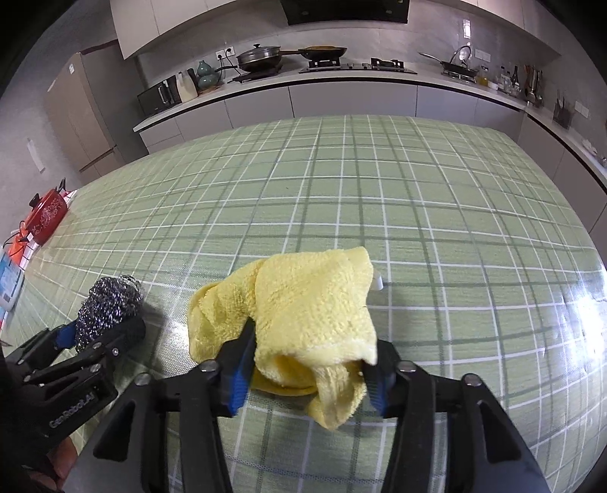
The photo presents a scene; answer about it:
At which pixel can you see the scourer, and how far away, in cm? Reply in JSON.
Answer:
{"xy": [110, 300], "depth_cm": 10.7}

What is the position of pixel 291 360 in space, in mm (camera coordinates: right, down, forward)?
(-5, 38, 84)

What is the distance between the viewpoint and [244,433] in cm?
9.0

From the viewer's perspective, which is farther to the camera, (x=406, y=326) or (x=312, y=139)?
(x=312, y=139)

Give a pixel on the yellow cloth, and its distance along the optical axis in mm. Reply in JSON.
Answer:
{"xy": [311, 288], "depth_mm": 90}

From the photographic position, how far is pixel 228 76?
133.7 cm

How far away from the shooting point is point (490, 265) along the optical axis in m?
0.125

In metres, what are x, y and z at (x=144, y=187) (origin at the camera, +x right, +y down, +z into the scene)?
(-0.240, -0.111, 0.273)

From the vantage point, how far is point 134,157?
1.372 meters

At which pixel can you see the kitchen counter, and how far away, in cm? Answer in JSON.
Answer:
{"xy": [341, 74], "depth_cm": 95.3}

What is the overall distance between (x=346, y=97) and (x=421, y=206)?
1255 mm

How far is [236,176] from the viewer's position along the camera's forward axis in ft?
0.756

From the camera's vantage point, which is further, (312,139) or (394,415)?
(312,139)

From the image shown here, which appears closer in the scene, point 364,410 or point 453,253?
point 364,410

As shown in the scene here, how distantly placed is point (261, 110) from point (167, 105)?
2.613 feet

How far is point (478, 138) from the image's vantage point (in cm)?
24.2

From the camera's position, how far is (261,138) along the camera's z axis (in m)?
0.287

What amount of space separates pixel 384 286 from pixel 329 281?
0.055m

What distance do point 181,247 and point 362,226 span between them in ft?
0.480

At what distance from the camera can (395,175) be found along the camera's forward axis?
195mm
